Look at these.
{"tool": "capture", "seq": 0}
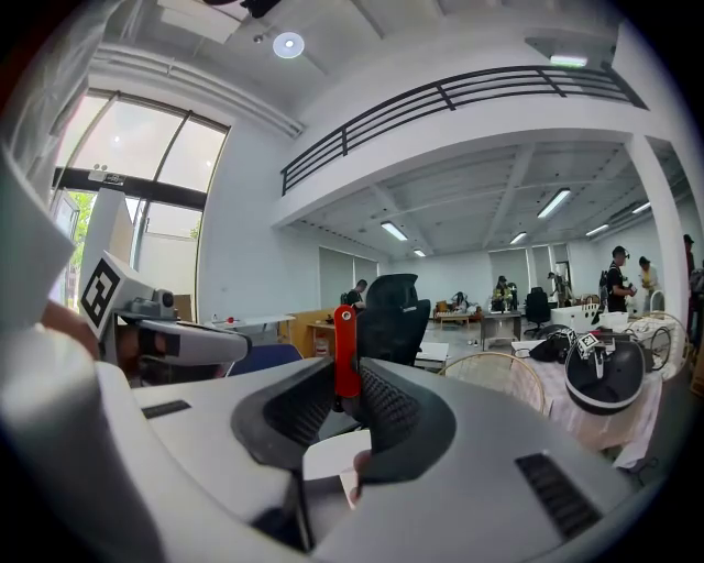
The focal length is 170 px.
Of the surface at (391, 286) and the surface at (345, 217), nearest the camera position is the surface at (391, 286).
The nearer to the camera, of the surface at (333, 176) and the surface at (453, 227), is the surface at (333, 176).
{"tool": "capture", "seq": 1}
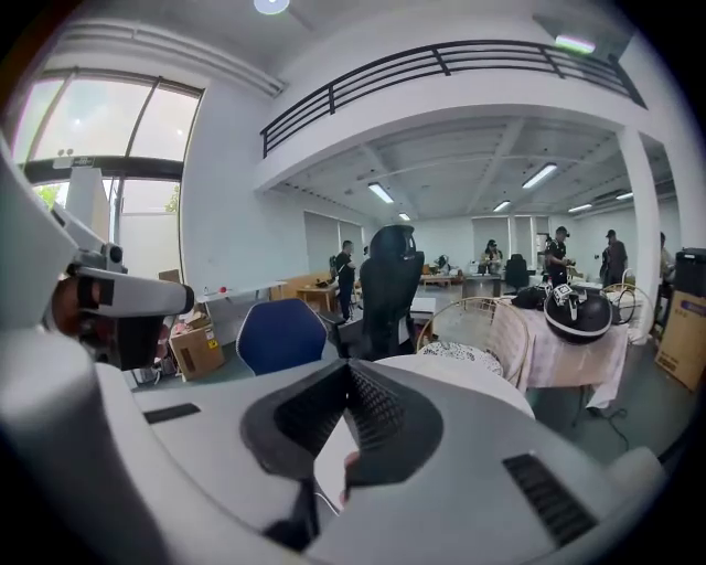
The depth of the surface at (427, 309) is 5 feet.
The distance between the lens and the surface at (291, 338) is 3 feet.
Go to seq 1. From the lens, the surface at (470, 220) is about 16 feet away.
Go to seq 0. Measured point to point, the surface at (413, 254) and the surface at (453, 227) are 7 feet apart.
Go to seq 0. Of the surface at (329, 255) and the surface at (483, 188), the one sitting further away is the surface at (329, 255).
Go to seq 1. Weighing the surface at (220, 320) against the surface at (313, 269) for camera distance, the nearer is the surface at (220, 320).
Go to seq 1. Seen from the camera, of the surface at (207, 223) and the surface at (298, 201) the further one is the surface at (298, 201).
